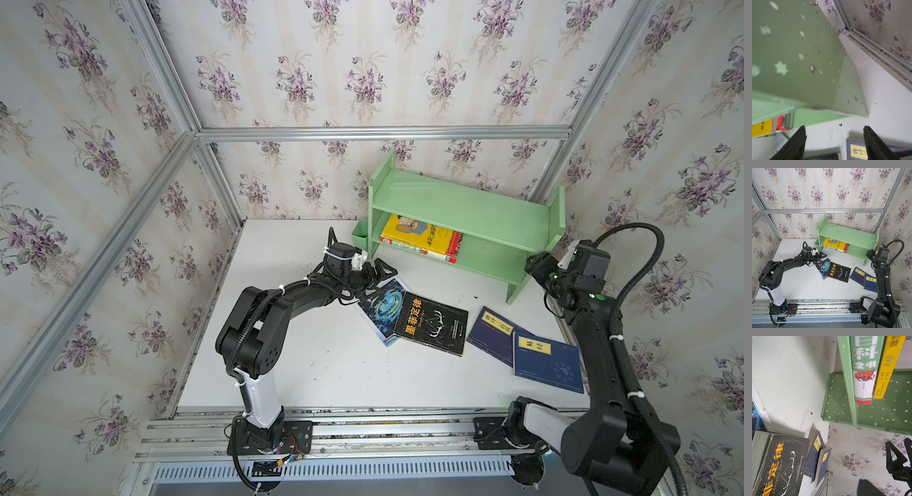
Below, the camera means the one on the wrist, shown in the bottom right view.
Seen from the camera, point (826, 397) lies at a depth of 19 inches.
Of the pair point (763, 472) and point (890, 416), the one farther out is point (890, 416).
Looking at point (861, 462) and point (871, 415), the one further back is point (861, 462).
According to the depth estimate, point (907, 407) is 18 inches from the camera.
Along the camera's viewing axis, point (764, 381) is 7 inches out.
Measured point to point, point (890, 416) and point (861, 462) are 14 inches apart.
